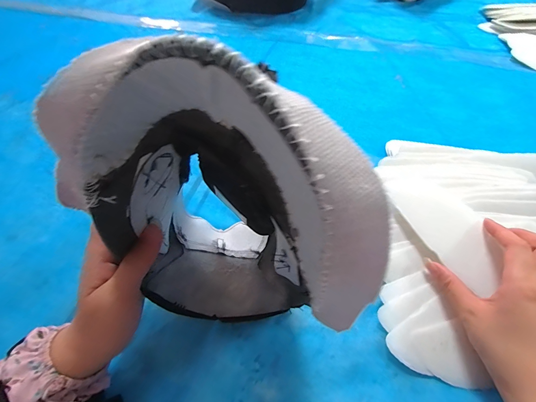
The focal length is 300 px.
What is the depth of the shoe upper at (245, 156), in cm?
21.1
